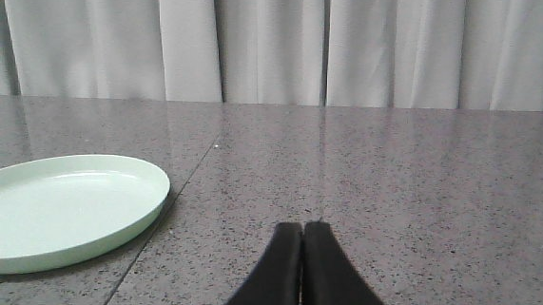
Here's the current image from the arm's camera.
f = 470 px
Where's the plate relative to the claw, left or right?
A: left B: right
A
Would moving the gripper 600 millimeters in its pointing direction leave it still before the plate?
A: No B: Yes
A
